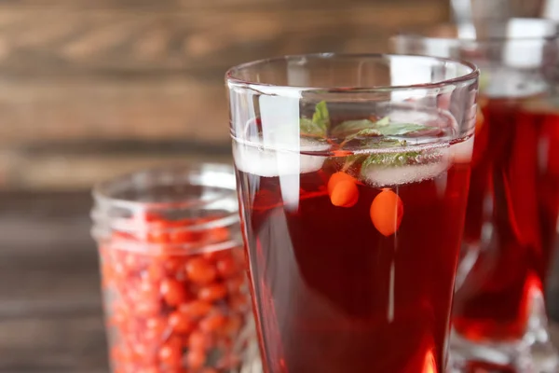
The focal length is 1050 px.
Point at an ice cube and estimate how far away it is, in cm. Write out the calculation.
Location: (279, 158)
Edges: (235, 159), (325, 158)
Size in pixels = √((325 − 235)² + (159 − 158)²) = 90 px
Actual size ≈ 2.9 cm
Depth = focal length × actual size / size in pixels = 1050 × 2.9 / 90 = 33.8 cm
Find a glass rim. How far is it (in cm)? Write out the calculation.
Location: (348, 89)
Edges: (225, 73), (479, 73)
Size in pixels = 479 − 225 = 254 px
Actual size ≈ 8.2 cm
Depth = focal length × actual size / size in pixels = 1050 × 8.2 / 254 = 33.9 cm
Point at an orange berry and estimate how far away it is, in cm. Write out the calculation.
Location: (387, 212)
Edges: (387, 188), (387, 236)
Size in pixels = 236 − 188 = 48 px
Actual size ≈ 1.5 cm
Depth = focal length × actual size / size in pixels = 1050 × 1.5 / 48 = 32.8 cm
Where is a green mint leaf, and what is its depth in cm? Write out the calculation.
Location: (357, 126)
Edges: (331, 132), (389, 119)
Size in pixels = √((389 − 331)² + (132 − 119)²) = 59 px
Actual size ≈ 2.0 cm
Depth = focal length × actual size / size in pixels = 1050 × 2.0 / 59 = 35.6 cm
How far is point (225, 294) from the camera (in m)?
0.446
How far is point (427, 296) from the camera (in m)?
0.340
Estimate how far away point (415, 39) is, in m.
0.425
